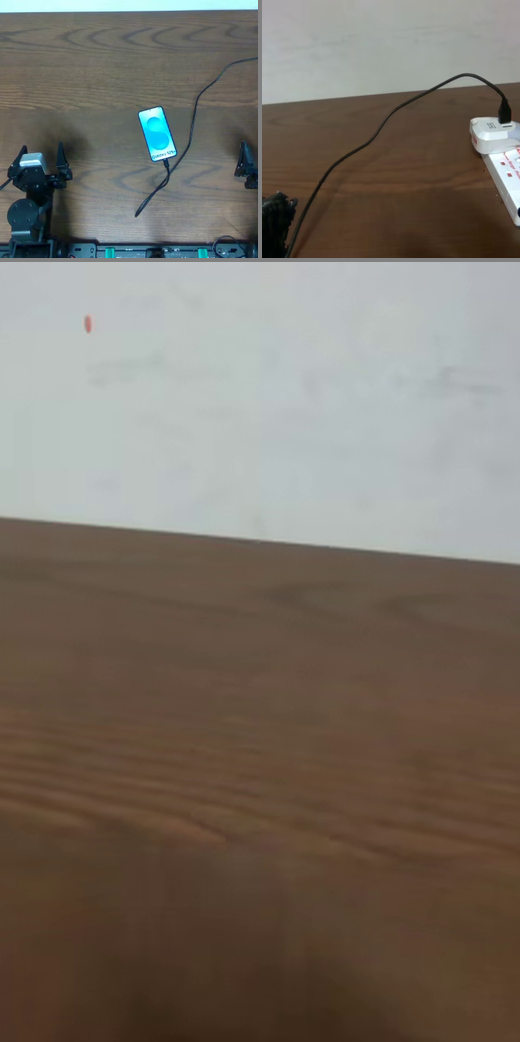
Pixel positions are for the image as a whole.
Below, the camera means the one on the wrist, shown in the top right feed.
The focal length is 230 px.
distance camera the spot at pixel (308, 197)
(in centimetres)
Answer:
33.7
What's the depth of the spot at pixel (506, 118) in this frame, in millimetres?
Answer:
325
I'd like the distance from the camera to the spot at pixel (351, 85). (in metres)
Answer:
0.617
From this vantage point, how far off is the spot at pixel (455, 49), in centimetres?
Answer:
55.6
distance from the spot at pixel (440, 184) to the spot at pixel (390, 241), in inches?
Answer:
4.2
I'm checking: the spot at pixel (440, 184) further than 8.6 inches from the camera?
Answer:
Yes
